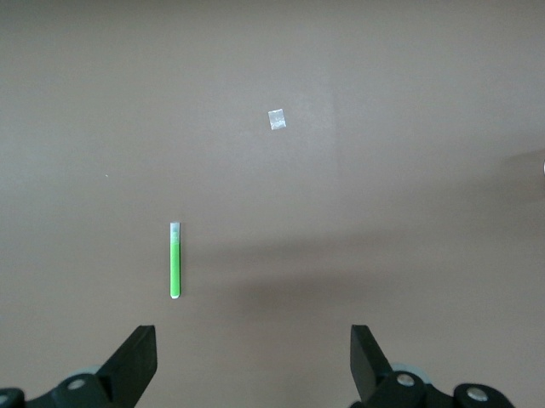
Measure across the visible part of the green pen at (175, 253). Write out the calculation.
Real size ≈ 13.4 cm
Endpoints: (175, 222), (175, 298)
Size in pixels = 298 - 222 = 76 px
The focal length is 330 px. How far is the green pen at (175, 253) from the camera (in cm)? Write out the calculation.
Depth = focal length × real size / size in pixels = 330 × 13.4 / 76 = 58.2 cm
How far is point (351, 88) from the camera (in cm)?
52.7
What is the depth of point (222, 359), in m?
0.585
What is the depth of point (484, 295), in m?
0.551
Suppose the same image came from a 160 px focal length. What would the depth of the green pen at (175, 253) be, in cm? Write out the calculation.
Depth = focal length × real size / size in pixels = 160 × 13.4 / 76 = 28.2 cm
